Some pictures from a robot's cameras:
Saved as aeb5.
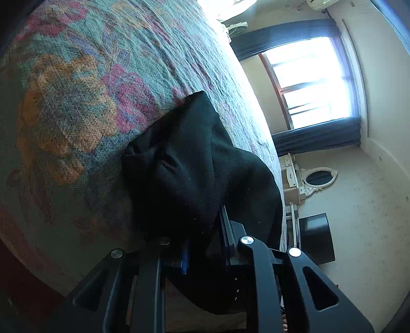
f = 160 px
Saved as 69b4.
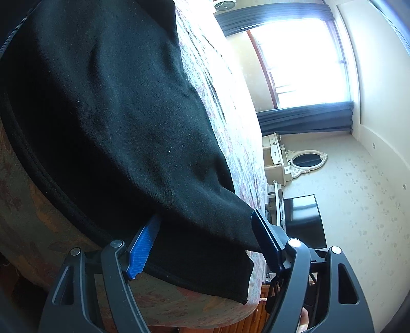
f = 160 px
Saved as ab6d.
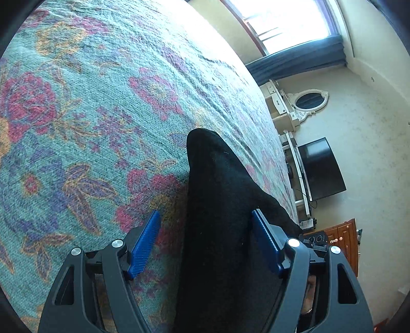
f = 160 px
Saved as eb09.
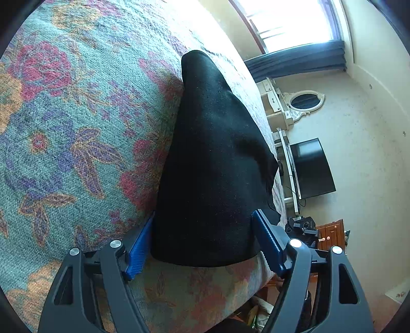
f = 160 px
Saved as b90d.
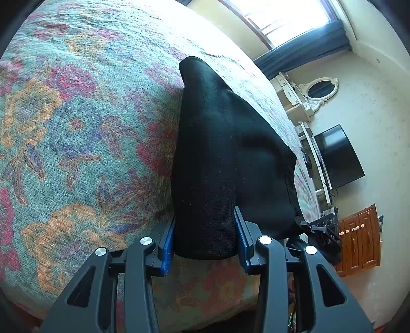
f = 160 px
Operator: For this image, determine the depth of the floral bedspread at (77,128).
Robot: Around 3.5 in.
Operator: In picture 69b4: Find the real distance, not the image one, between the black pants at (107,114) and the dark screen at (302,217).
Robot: Around 80.8 in.
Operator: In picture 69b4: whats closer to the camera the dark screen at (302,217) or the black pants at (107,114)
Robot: The black pants.
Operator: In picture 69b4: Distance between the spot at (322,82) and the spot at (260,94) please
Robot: Around 59.7 in.
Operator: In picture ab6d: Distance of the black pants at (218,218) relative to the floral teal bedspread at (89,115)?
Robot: Around 4.6 in.
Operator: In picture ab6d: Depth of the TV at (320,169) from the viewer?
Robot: Around 61.5 in.
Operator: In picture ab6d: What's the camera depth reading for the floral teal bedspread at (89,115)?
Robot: Around 3.2 in.
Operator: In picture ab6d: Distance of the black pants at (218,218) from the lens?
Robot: Around 4.2 in.
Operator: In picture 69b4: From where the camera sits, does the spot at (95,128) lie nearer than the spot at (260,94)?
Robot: Yes.
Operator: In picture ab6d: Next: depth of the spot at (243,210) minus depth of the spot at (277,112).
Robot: Around -79.4 in.
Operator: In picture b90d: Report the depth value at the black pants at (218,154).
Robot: Around 4.2 in.
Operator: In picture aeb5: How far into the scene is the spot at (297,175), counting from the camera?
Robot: Around 109.5 in.
